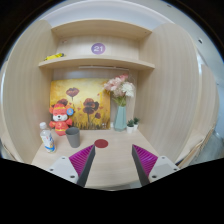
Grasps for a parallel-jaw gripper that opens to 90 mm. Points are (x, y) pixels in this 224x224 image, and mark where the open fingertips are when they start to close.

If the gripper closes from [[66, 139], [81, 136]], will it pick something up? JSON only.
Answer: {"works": true}

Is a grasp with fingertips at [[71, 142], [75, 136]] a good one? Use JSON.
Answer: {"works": false, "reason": "slips"}

